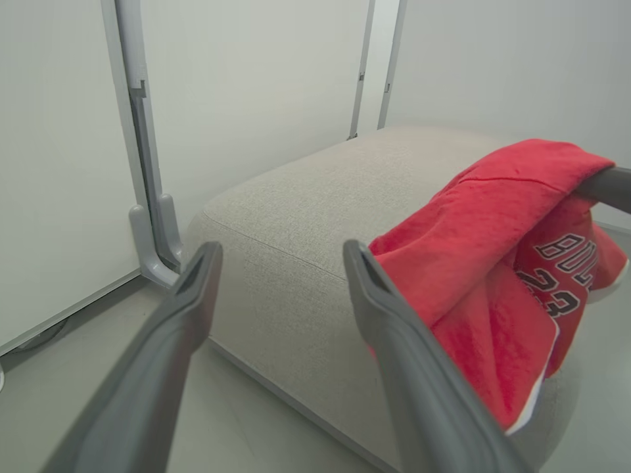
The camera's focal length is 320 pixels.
Checking the spot at pixel [312, 25] against the spot at pixel [83, 179], the one with less depth is the spot at pixel [83, 179].
From the viewpoint of this photo, the spot at pixel [33, 195] is 51.1 centimetres away.
The segment joining the spot at pixel [312, 25] and the spot at pixel [33, 195] has a length of 92.2 centimetres.
The distance from the camera to the spot at pixel [229, 164] is 92.3 centimetres.
The range from the camera to the spot at pixel [32, 454] is 46.5 centimetres.
The spot at pixel [1, 87] and the spot at pixel [294, 282] sit about 52.9 centimetres from each other.
The real-world distance between the spot at pixel [32, 454] and the spot at pixel [83, 179] is approximately 47.5 centimetres.
From the viewpoint of this photo, the spot at pixel [1, 87] is 42.5 centimetres away.
